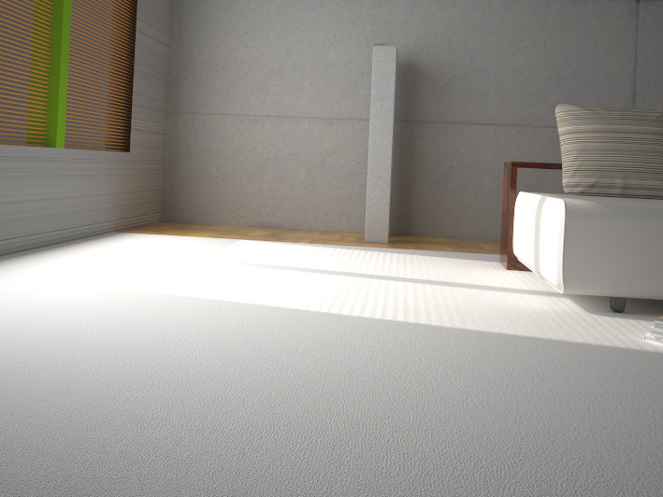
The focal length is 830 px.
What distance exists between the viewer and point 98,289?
12.8 feet

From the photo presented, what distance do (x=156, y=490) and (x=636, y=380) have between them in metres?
1.69

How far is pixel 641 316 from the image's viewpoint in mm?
3960

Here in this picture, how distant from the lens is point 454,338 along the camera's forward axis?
3.20m

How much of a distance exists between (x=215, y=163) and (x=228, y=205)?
0.44m

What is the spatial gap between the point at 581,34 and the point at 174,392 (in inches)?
256

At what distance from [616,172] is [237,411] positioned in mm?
3678

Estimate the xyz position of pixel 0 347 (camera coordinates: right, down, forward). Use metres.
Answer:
(-1.06, 0.32, 2.65)

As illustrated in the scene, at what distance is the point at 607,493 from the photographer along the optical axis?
1748mm

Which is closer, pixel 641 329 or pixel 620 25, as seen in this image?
pixel 641 329

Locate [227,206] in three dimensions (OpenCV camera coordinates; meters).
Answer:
(-1.02, -0.41, 8.10)

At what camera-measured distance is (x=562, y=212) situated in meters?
3.94

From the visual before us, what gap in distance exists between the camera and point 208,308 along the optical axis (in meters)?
3.54

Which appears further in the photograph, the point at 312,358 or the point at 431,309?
the point at 431,309

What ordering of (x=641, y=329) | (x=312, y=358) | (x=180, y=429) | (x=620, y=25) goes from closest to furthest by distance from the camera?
(x=180, y=429) < (x=312, y=358) < (x=641, y=329) < (x=620, y=25)

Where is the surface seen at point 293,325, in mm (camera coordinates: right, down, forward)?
(-151, 298, 3282)

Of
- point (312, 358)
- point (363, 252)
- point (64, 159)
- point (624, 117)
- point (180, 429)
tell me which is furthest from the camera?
point (363, 252)

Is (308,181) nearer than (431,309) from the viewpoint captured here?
No

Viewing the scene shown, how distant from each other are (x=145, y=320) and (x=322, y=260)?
244 centimetres

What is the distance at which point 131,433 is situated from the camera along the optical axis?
1924mm

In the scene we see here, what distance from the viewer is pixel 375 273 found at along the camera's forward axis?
5014mm

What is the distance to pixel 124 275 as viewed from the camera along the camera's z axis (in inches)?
173

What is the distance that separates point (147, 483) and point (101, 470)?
0.11 metres
